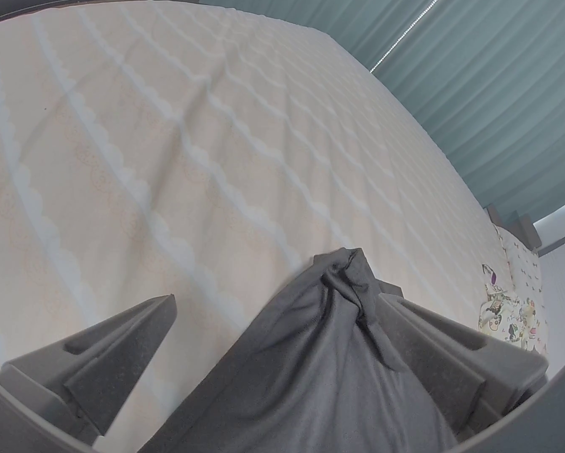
The image puts the point at (408, 57) at a depth of 98.9 cm.
The camera is separated from the point at (158, 226) by 15.3 cm.
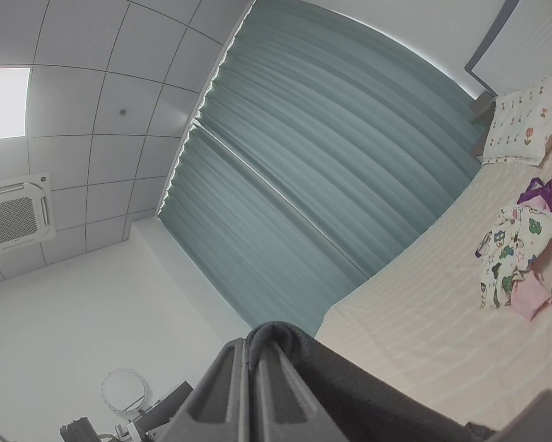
The image puts the point at (106, 343) at a depth of 170.1 cm.
The camera is separated from the point at (53, 167) by 130.6 cm.
